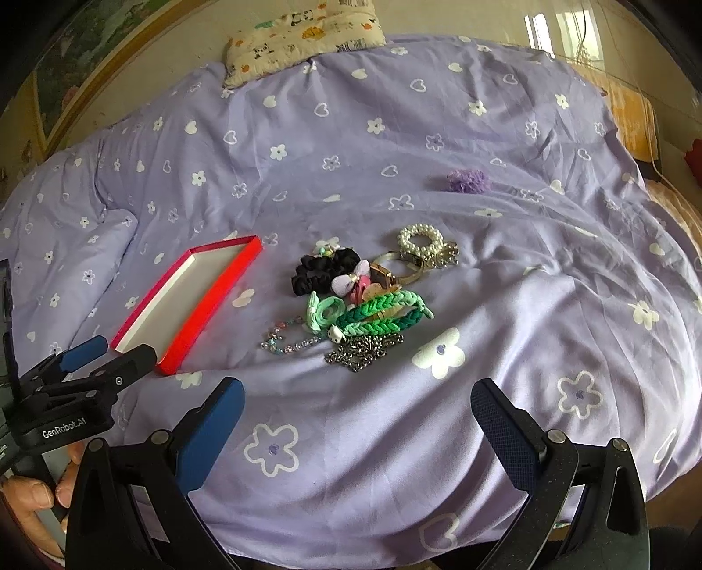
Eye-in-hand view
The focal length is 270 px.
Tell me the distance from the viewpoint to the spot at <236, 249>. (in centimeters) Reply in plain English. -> The spot at <236, 249> is at a depth of 47.7 cm.
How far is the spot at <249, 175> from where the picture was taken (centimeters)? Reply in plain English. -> The spot at <249, 175> is at a depth of 59.4 cm.
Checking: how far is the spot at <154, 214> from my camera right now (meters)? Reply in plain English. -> The camera is separated from the spot at <154, 214> by 0.648 m.
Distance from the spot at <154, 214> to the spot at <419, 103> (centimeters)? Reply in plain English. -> The vector from the spot at <419, 103> to the spot at <154, 214> has a length of 81.9 cm.
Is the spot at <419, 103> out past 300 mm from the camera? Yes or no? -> yes
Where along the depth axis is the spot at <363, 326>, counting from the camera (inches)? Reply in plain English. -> From the viewpoint of this photo, the spot at <363, 326> is 9.6 in away.
